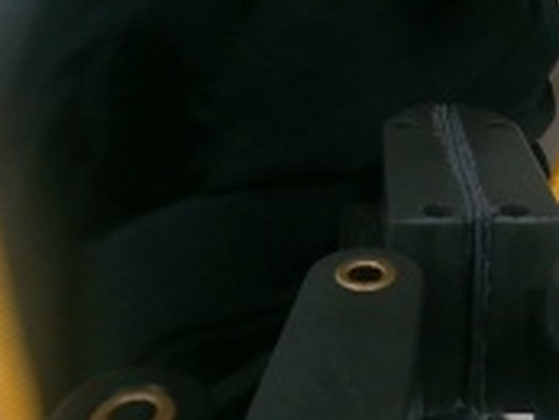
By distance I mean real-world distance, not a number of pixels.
**Question:** Between the point at (x=369, y=295) and the point at (x=450, y=211), how far is it?
**Answer:** 17 mm

**Question:** Between the point at (x=479, y=324) and the point at (x=327, y=315), how far is it?
**Answer:** 23 mm

**Question:** Between the point at (x=473, y=337) and the point at (x=376, y=298), how far is it?
**Answer:** 19 mm

**Question:** How much distance separates the camera from the point at (x=479, y=324)?
(A) 125 mm (B) 53 mm (C) 82 mm
**Answer:** C

**Question:** How much distance separates the camera from the point at (x=369, y=295)?
(A) 368 mm (B) 213 mm (C) 123 mm (D) 71 mm
**Answer:** D

